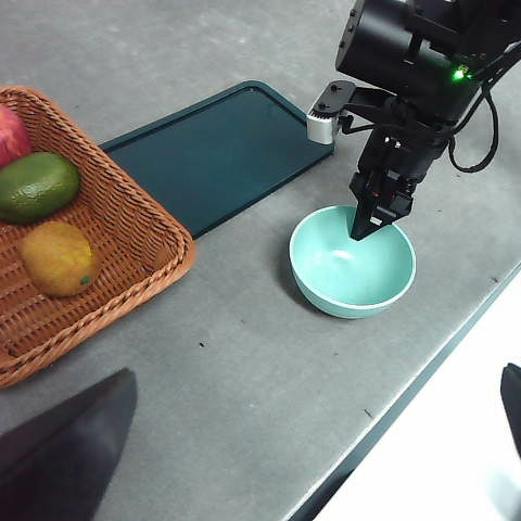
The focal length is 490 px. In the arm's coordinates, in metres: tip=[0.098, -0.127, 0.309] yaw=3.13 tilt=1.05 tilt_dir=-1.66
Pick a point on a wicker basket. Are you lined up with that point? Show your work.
Wicker basket: at (20, 330)
Where the gripper would land, going straight down: below the image
Gap right in the image ≈ -0.217 m
Gap up in the image ≈ 0.160 m
Image right, in the arm's axes = (cos(yaw), sin(yaw)) = (cos(3.13), sin(3.13)) = (-1.000, 0.012)
Image up, in the arm's axes = (-sin(yaw), cos(yaw)) = (-0.012, -1.000)
Move = gap right · image right + gap up · image up = -0.217 · (-1.000, 0.012) + 0.160 · (-0.012, -1.000) = (0.215, -0.163) m
Target = tip + move = (0.098, -0.127) + (0.215, -0.163) = (0.313, -0.290) m
Distance to move = √(0.215² + (-0.163)²) = 0.270 m
Lined up (within 0.02 m)? 0.270 ≥ 0.02, so no
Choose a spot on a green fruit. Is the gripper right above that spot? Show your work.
Green fruit: at (38, 183)
Where the gripper would land, going straight down: below the image
Gap right in the image ≈ -0.226 m
Gap up in the image ≈ 0.277 m
Image right, in the arm's axes = (cos(yaw), sin(yaw)) = (cos(3.13), sin(3.13)) = (-1.000, 0.012)
Image up, in the arm's axes = (-sin(yaw), cos(yaw)) = (-0.012, -1.000)
Move = gap right · image right + gap up · image up = -0.226 · (-1.000, 0.012) + 0.277 · (-0.012, -1.000) = (0.223, -0.280) m
Target = tip + move = (0.098, -0.127) + (0.223, -0.280) = (0.321, -0.407) m
Distance to move = √(0.223² + (-0.280)²) = 0.358 m
Lined up (within 0.02 m)? 0.358 ≥ 0.02, so no
